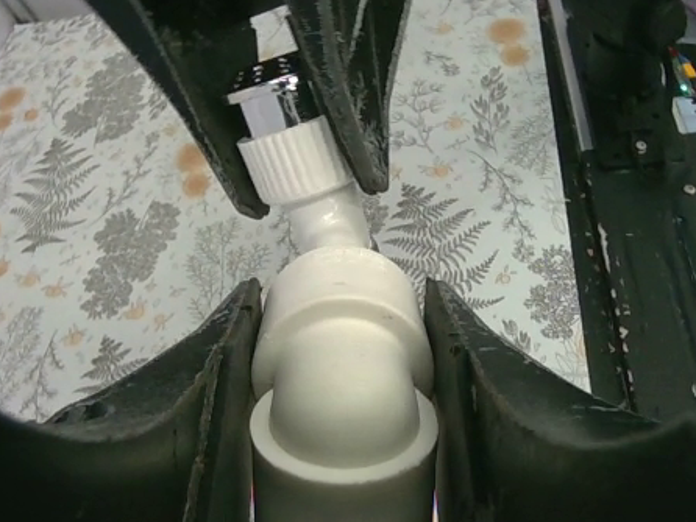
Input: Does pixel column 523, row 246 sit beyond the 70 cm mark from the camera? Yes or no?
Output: no
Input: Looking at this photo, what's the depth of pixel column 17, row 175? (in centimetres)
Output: roughly 68.0 cm
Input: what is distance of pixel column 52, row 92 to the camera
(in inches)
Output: roughly 29.3 in
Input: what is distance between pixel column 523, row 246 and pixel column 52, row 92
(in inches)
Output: roughly 23.5 in
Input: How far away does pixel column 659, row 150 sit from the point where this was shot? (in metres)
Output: roughly 0.500 m
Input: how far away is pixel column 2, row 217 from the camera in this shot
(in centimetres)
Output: roughly 65.2 cm
